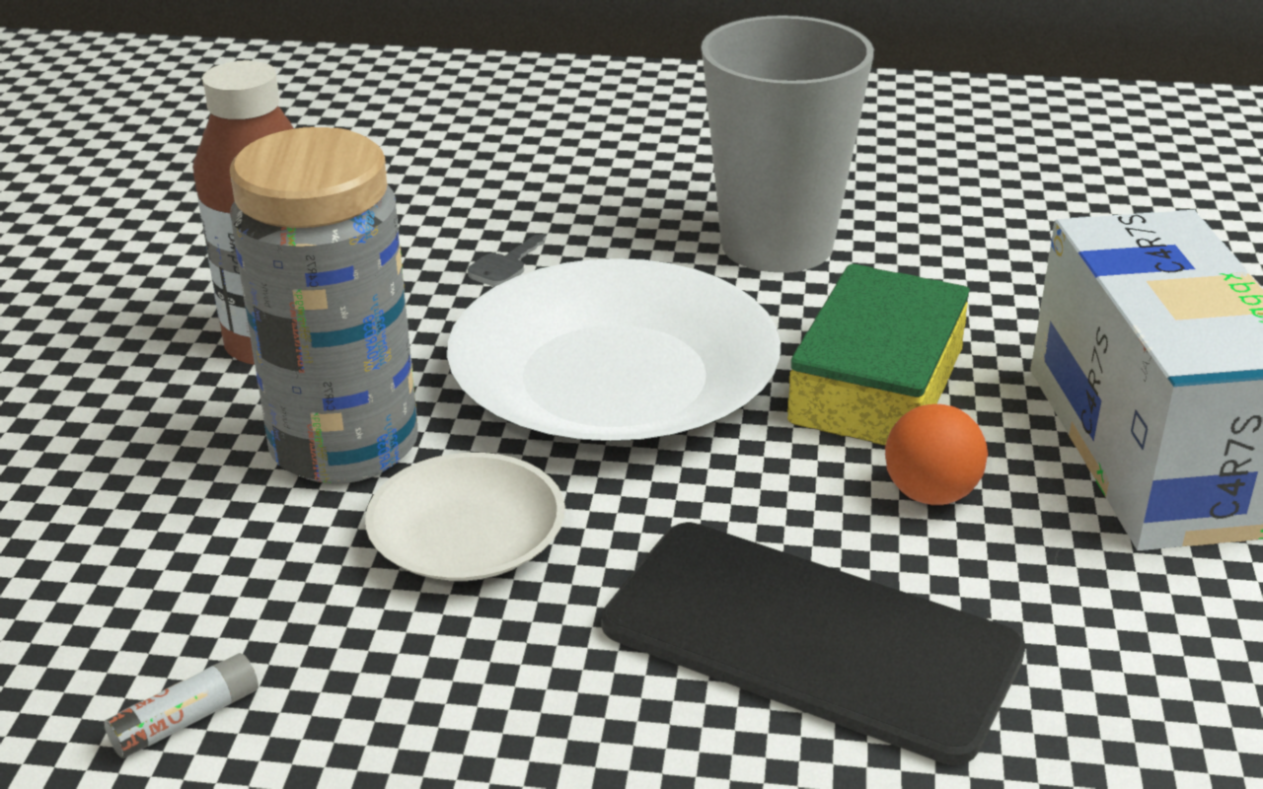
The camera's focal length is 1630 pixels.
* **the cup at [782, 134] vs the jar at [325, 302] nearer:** the jar
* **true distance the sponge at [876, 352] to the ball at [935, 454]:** 70 mm
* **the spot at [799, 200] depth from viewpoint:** 773 mm
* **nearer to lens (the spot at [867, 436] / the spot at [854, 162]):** the spot at [867, 436]
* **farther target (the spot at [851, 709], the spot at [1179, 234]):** the spot at [1179, 234]
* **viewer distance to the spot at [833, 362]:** 673 mm
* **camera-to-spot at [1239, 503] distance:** 617 mm
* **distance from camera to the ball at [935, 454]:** 624 mm
